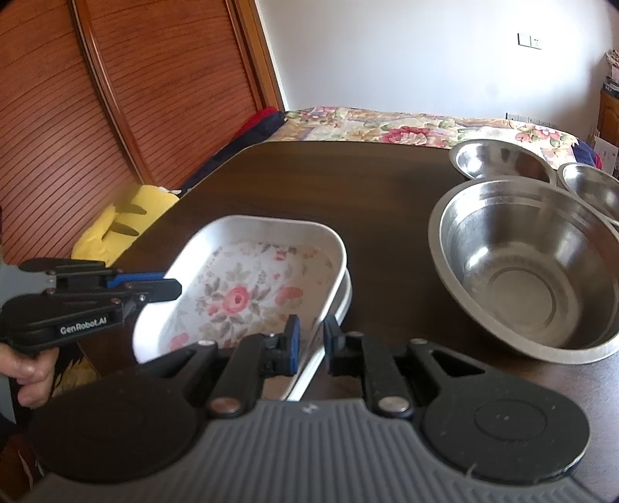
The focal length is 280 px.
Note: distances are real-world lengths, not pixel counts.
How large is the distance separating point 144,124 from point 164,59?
0.273 meters

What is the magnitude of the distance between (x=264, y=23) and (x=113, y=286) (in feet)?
8.293

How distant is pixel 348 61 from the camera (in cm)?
181.5

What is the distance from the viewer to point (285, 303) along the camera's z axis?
17.0 cm

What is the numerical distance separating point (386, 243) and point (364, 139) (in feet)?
3.156

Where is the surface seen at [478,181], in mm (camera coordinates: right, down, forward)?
(142, -61, 209)

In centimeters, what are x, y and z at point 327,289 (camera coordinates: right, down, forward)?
(0.9, 2.0, 16.5)

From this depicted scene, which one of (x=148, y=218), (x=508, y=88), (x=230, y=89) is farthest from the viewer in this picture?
(x=508, y=88)

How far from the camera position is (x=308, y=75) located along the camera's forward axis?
2.039 meters

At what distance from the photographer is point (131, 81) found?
0.689m

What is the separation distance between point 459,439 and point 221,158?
3.729 ft

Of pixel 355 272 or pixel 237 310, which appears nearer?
pixel 237 310

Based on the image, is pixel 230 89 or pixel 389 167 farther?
pixel 230 89

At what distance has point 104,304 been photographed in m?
0.145

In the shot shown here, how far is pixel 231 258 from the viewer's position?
0.207 meters

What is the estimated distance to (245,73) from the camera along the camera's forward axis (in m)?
1.155

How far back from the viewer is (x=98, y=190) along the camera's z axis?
72.5cm

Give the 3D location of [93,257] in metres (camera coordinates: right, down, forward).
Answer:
(-0.532, 0.009, 0.548)

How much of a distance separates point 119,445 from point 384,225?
0.281m

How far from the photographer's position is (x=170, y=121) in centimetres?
88.8

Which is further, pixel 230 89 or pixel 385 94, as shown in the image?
pixel 385 94

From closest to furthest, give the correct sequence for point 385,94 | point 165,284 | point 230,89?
1. point 165,284
2. point 230,89
3. point 385,94

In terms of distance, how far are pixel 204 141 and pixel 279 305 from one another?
1.102 meters
